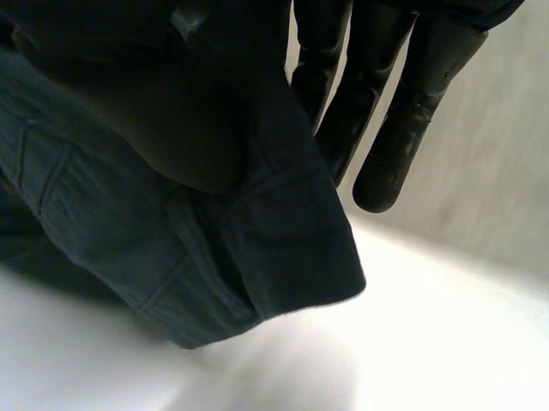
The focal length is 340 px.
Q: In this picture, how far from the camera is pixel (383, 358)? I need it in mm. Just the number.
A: 264
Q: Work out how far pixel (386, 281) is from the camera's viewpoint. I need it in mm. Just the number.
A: 396
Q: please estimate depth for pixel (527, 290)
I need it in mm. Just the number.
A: 479
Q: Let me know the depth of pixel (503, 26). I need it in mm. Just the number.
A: 521
